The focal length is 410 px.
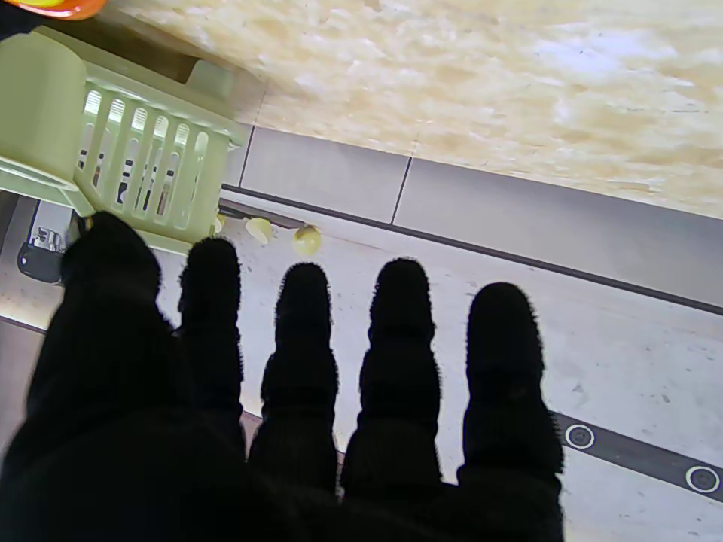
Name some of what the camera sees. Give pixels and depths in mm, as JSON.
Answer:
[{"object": "dishrack", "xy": [43, 127], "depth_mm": 279}]

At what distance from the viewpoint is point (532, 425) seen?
4.28 inches

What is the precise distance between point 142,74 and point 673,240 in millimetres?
605

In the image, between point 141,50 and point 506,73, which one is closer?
point 506,73

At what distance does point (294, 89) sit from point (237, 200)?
0.847 feet

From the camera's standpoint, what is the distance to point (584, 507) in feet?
1.758

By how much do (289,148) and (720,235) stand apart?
1.796 feet

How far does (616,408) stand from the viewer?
1.748 feet

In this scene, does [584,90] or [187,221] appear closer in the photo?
[584,90]

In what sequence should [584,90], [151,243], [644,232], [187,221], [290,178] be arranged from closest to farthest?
[584,90]
[151,243]
[187,221]
[644,232]
[290,178]

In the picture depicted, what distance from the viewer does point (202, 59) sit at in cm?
39.9

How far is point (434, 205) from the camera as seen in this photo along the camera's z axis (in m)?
0.571

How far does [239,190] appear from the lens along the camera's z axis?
631 mm

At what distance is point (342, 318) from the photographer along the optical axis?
593 mm

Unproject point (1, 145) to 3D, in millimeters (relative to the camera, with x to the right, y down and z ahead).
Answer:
(-245, -86, 254)

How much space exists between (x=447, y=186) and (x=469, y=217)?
0.050 m

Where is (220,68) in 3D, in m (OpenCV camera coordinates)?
(-0.143, -0.205, 0.407)

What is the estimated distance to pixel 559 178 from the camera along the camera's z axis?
0.488 metres
